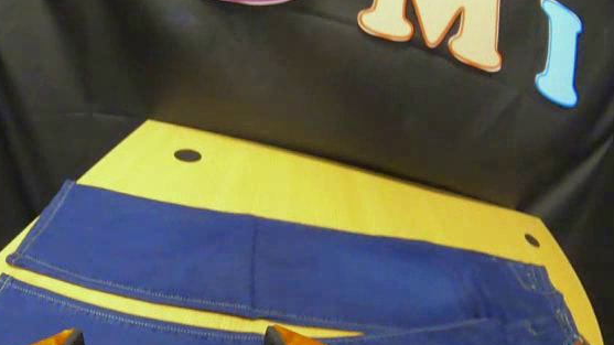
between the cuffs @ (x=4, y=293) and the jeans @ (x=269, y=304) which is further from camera the jeans
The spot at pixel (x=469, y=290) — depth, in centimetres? 45.9 centimetres
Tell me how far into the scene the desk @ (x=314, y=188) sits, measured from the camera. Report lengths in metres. 0.628 metres
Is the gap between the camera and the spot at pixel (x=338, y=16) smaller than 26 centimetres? no
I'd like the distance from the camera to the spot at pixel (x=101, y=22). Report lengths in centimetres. 54.9 centimetres
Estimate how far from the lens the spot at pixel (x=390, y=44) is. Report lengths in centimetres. 61.5 centimetres
